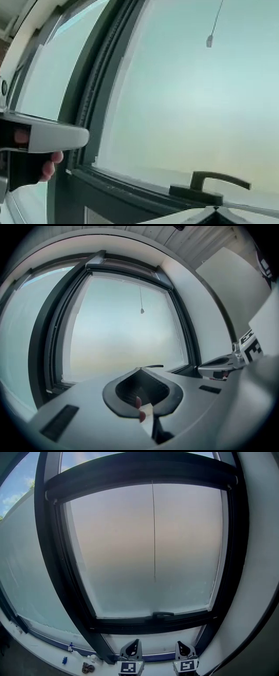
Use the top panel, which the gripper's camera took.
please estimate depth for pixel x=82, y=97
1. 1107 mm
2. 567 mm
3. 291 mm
2.
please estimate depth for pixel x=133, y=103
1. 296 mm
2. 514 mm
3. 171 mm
2.
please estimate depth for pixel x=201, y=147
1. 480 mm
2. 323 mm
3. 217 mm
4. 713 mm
2.
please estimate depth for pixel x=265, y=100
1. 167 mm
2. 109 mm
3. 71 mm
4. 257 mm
4.
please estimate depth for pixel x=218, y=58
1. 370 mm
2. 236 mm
1.
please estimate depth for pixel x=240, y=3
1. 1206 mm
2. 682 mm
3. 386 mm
3.
